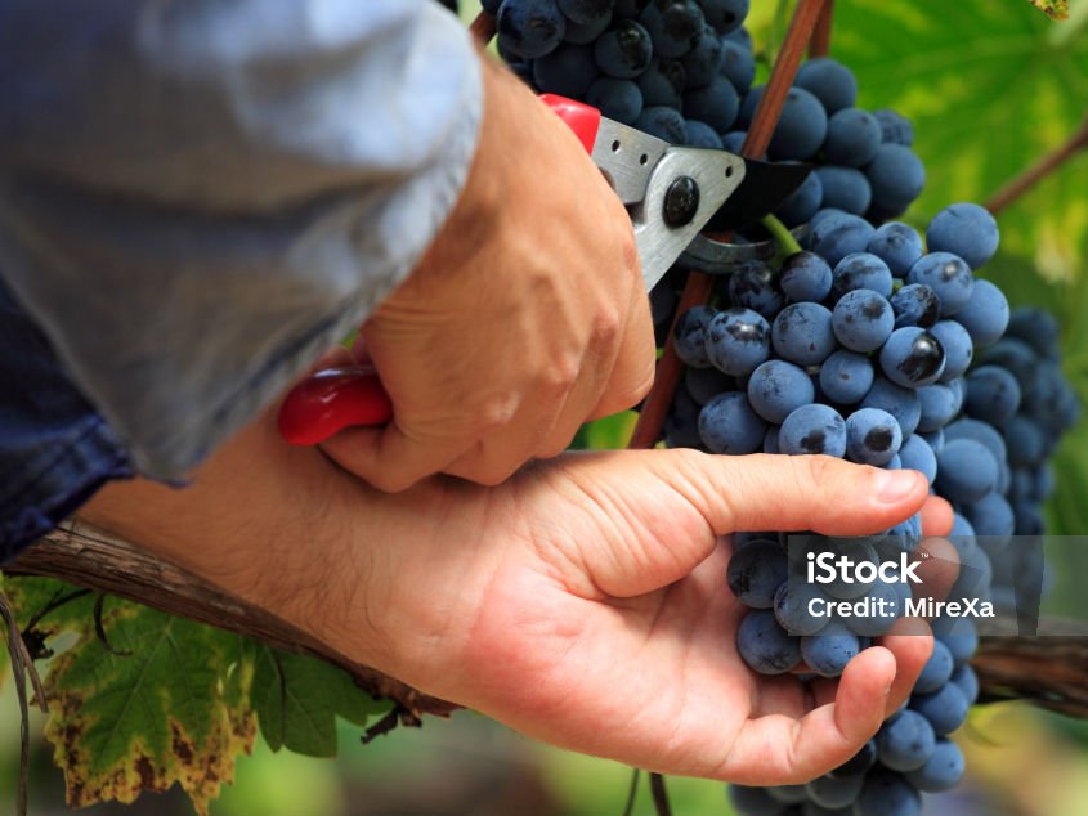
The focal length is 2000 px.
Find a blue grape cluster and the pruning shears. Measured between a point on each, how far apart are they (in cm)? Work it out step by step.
Blue grape cluster: at (892, 409), depth ≈ 49.7 cm
Pruning shears: at (658, 229), depth ≈ 50.2 cm
Gap across the image ≈ 7.4 cm
Depth gap = 50.2 - 49.7 = 0.5 cm
Straight-line distance = √(gap across the image² + depth gap²) = √(7.4² + 0.5²) = 7.4 cm
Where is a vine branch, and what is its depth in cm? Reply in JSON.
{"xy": [1001, 662], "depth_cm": 61.8}
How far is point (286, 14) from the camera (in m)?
0.366
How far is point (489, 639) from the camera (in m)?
0.497
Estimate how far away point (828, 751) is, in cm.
50.4
